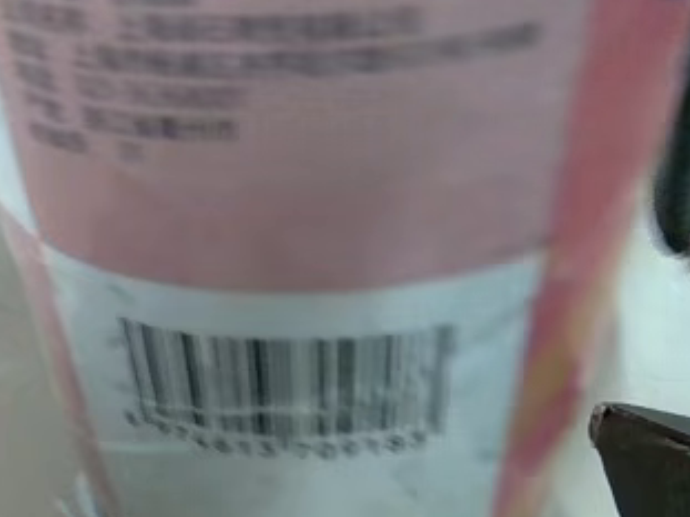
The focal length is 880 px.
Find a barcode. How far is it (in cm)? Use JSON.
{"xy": [280, 391], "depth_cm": 6.5}
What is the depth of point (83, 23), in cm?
5.1
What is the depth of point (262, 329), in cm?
6.1
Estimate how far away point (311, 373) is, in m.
0.063
